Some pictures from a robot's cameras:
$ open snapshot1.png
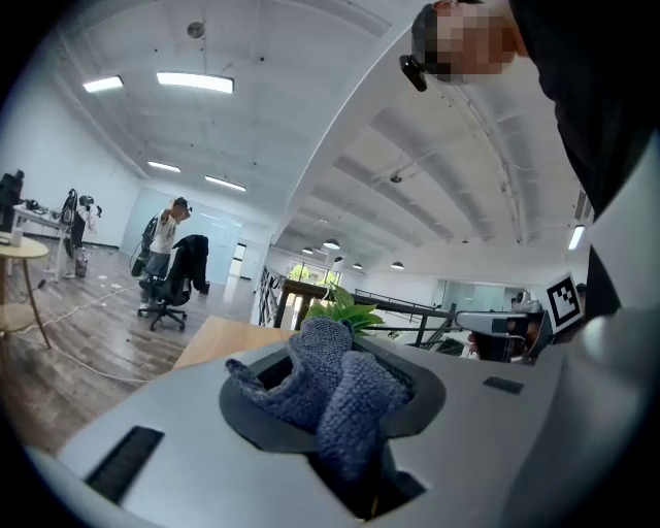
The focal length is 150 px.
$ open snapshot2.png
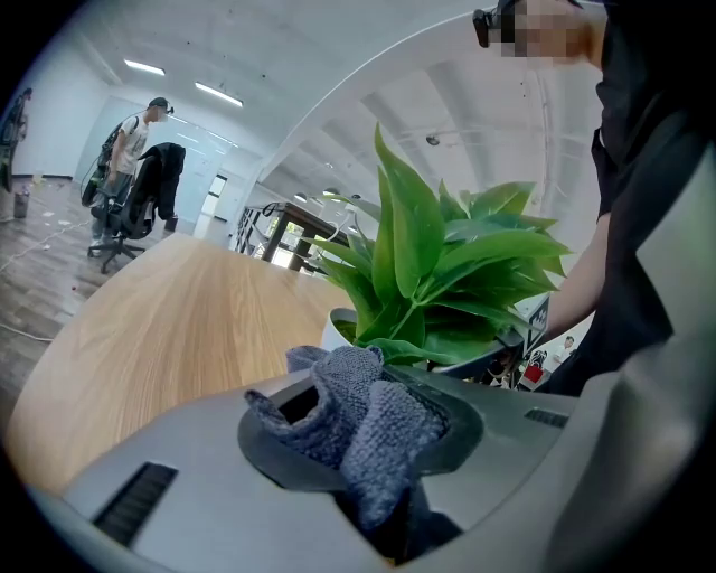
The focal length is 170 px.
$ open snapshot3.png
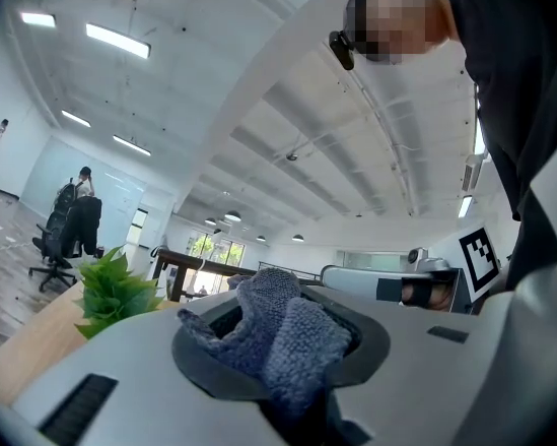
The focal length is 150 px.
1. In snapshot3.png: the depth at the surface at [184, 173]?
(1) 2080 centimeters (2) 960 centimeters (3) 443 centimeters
3
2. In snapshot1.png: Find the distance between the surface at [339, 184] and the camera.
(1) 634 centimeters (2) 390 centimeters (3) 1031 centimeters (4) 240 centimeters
2
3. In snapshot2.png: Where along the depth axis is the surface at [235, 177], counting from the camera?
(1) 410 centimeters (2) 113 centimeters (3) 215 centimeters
1
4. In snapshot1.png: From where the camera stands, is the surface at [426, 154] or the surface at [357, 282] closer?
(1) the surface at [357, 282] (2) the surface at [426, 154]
2
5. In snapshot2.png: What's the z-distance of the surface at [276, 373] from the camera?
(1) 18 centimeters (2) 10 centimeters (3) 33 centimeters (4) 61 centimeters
1
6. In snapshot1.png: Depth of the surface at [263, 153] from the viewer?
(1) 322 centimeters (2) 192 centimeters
1
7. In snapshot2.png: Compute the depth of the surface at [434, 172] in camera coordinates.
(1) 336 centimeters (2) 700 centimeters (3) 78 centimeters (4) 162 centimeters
1
